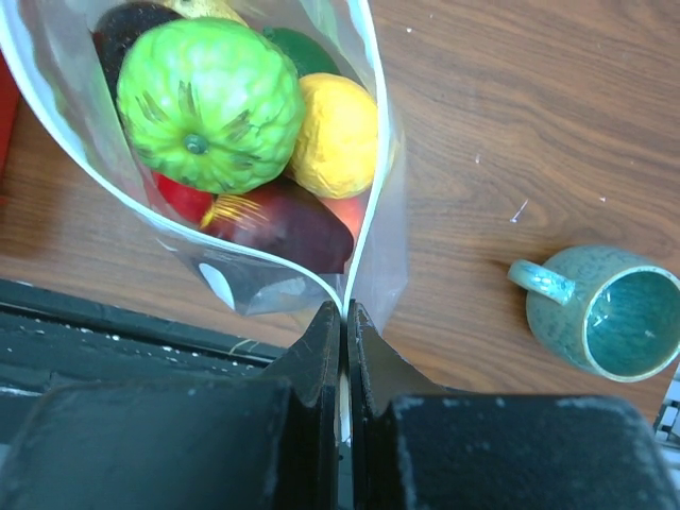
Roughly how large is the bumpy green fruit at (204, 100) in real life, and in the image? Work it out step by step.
True size ~ 7.1 cm
Edges: (120, 73), (298, 132)
Size in pixels = sqrt((298 - 120)**2 + (132 - 73)**2) = 188 px
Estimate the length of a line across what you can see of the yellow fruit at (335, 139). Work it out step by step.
True size ~ 5.8 cm
Edges: (328, 198), (343, 76)
Size in pixels = sqrt((343 - 328)**2 + (198 - 76)**2) = 123 px
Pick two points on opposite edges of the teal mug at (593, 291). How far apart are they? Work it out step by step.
True size ~ 10.1 cm
Edges: (593, 245), (593, 373)
Size in pixels = 373 - 245 = 128 px
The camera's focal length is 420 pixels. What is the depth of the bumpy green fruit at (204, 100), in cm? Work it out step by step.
Distance from the camera = focal length * true size / size in pixels = 420 * 7.1 / 188 = 15.9 cm
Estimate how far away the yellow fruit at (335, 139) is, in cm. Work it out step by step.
Distance from the camera = focal length * true size / size in pixels = 420 * 5.8 / 123 = 19.8 cm
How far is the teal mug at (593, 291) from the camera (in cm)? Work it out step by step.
Distance from the camera = focal length * true size / size in pixels = 420 * 10.1 / 128 = 33.1 cm
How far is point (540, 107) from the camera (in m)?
0.359
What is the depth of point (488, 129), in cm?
35.6
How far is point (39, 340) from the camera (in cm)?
33.4
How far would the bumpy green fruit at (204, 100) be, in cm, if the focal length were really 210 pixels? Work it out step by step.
Distance from the camera = focal length * true size / size in pixels = 210 * 7.1 / 188 = 7.9 cm
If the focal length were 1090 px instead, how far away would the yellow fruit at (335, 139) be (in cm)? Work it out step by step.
Distance from the camera = focal length * true size / size in pixels = 1090 * 5.8 / 123 = 51.4 cm
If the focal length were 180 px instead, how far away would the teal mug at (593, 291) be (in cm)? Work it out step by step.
Distance from the camera = focal length * true size / size in pixels = 180 * 10.1 / 128 = 14.2 cm
